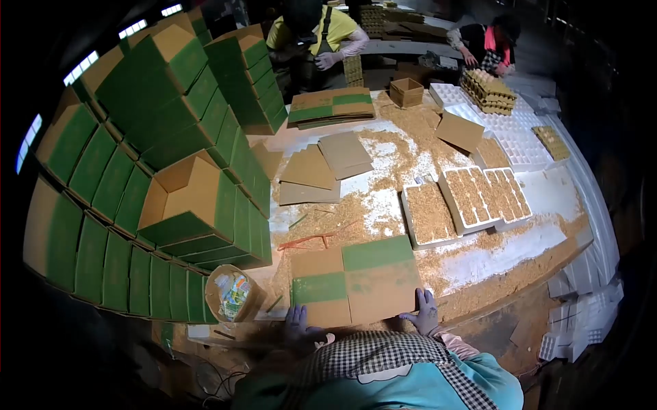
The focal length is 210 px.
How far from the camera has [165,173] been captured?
47.0 centimetres

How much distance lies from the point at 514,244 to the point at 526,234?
105 millimetres

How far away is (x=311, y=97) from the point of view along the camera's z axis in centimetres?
108.9

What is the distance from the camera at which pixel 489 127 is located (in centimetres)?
87.9

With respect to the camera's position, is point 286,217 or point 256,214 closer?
point 256,214

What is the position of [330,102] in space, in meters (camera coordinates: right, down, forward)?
(-0.042, -0.557, 1.084)

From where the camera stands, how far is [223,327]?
2.494 ft

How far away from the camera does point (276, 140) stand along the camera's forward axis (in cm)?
107.3

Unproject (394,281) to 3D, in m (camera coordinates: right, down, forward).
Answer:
(0.186, 0.258, 0.634)

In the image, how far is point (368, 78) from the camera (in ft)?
8.90

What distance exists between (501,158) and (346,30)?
102.2 centimetres

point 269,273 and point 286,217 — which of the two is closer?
point 269,273

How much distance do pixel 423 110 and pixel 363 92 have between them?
0.36m

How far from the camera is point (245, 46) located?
0.66 metres

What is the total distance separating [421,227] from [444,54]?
2.44m

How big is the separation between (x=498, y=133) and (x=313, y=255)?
3.679 feet

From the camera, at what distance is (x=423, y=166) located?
87.6 centimetres

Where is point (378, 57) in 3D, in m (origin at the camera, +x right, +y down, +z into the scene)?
(0.632, -2.239, 2.633)

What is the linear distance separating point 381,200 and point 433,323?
1.632 feet

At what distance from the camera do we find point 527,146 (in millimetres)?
800
